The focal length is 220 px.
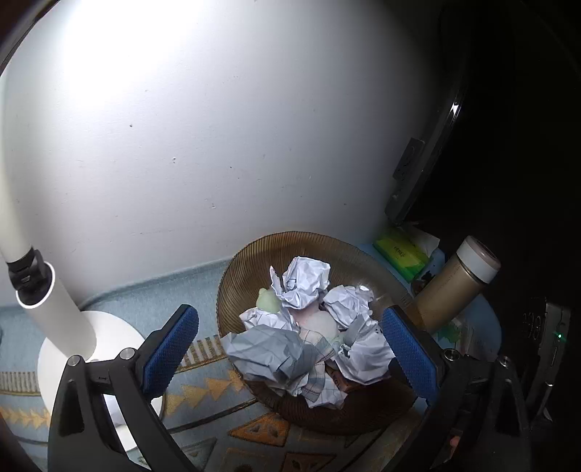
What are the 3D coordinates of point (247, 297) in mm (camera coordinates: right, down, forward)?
(-49, 68, 266)

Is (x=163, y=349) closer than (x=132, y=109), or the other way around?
(x=163, y=349)

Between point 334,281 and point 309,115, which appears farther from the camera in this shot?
point 334,281

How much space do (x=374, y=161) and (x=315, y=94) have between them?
0.169m

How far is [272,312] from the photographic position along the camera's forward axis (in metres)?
0.211

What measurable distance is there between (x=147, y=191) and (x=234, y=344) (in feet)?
0.489

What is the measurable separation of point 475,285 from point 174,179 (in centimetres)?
36.0

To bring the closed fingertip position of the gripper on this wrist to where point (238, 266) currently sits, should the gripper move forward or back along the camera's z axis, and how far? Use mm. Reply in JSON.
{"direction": "forward", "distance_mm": 116}

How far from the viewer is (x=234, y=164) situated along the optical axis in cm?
20.2

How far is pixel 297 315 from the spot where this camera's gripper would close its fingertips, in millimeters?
113

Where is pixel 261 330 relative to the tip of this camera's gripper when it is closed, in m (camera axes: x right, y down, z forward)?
(-0.020, 0.034, 0.032)

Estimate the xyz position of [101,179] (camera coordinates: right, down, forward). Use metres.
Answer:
(-0.154, -0.052, 0.132)

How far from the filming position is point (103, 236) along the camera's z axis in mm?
161

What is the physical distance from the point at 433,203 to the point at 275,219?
0.213 meters

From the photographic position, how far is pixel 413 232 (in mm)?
511

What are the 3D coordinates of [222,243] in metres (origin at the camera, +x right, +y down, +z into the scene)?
(-0.080, 0.001, 0.264)

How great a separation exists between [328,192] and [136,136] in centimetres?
25.1

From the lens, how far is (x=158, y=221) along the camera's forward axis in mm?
194

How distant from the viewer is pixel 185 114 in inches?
5.66

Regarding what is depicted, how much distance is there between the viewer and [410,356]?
0.241ft

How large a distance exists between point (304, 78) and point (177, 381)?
0.328m

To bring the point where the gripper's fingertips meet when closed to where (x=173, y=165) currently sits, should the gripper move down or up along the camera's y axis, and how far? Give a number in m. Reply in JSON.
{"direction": "up", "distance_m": 0.101}

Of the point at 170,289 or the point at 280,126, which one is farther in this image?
the point at 170,289

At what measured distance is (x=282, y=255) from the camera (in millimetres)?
320

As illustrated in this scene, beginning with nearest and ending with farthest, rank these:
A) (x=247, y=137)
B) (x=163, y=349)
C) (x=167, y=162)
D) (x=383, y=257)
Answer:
(x=163, y=349)
(x=167, y=162)
(x=247, y=137)
(x=383, y=257)

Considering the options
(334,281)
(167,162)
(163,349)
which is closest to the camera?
(163,349)

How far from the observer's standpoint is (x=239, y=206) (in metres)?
0.242
